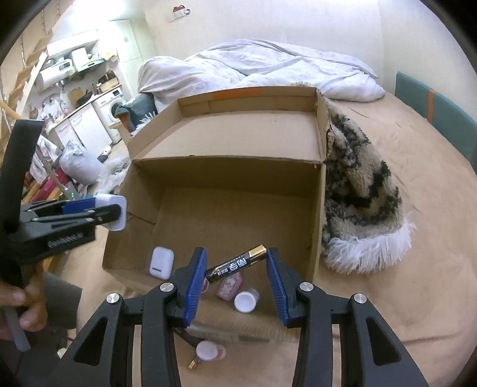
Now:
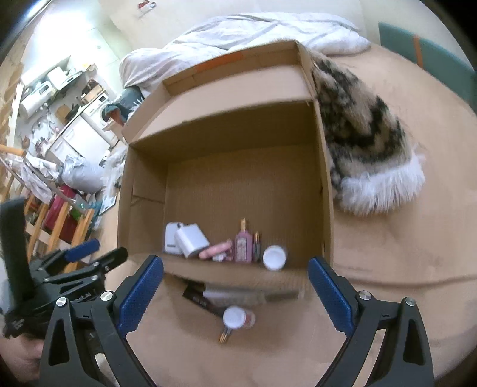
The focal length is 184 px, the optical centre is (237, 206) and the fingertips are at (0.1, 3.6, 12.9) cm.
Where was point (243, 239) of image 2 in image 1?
[233, 279]
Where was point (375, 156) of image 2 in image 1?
[368, 218]
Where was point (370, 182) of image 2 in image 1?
[358, 245]
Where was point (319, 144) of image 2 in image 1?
[317, 207]
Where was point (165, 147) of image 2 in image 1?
[167, 172]
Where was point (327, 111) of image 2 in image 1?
[331, 168]
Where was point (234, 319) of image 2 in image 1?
[206, 352]
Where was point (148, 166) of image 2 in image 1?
[146, 185]
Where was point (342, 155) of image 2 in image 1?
[336, 213]
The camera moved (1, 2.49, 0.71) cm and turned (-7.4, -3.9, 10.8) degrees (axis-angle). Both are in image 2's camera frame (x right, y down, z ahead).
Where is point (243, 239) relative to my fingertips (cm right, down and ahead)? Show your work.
In image 1: (233, 279)
Lens distortion: too large to triangulate
Depth ≈ 25.2 cm
Right of the camera = (x - centre x) * depth / focal length = (243 - 237) * 25.2 / 184 = 0.8 cm
Down from the camera = (y - centre y) * depth / focal length = (239 - 206) * 25.2 / 184 = 4.5 cm
Offset = (right, down, depth) - fingertips = (0.8, 4.5, 25.2) - (0.1, 3.6, 12.9) = (0.7, 0.9, 12.3) cm
Between the fingers? no
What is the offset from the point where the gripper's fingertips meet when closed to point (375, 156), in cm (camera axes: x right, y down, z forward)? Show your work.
In image 1: (368, 218)
Lens distortion: too large to triangulate
Depth ≈ 21.7 cm
Right of the camera ≈ 21.3 cm
Down from the camera ≈ -7.8 cm
Offset = (right, down, depth) - fingertips = (21.3, -7.8, 21.7) - (0.1, 3.6, 12.9) = (21.2, -11.4, 8.8) cm
Between the fingers? no
